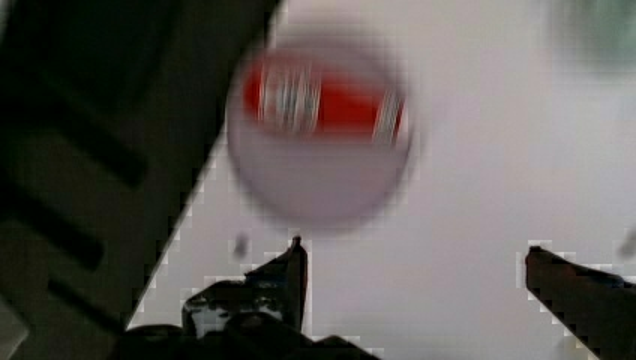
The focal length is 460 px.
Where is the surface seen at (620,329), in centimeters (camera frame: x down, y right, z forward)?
(4.0, 7.6, 11.9)

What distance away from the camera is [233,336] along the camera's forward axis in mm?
100

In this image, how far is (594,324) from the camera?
0.428ft

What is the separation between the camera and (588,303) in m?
0.13

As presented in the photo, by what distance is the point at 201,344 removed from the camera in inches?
3.87

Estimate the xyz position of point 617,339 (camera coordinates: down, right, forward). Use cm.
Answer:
(4.3, 7.6, 12.0)

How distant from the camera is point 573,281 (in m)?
0.14

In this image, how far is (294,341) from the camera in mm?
95

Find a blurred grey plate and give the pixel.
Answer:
[318, 146]

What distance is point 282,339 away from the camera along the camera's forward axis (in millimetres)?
96

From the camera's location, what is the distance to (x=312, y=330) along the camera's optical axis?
0.49 metres
